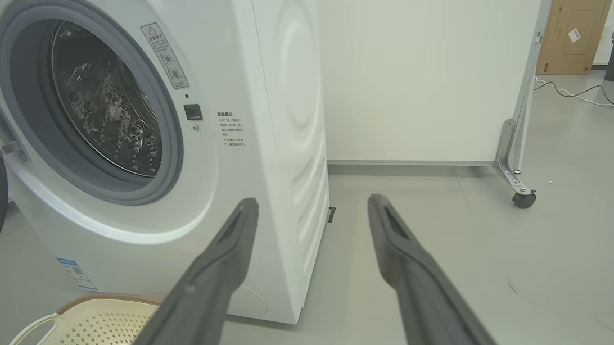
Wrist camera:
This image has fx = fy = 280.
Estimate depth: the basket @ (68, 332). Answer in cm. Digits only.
52.4

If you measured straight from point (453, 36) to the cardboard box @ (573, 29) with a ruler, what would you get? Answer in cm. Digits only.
246.4

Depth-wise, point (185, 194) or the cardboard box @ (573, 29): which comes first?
point (185, 194)

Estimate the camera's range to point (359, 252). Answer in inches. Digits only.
30.0

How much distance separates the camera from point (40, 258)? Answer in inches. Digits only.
34.7

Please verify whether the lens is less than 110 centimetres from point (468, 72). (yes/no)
Yes

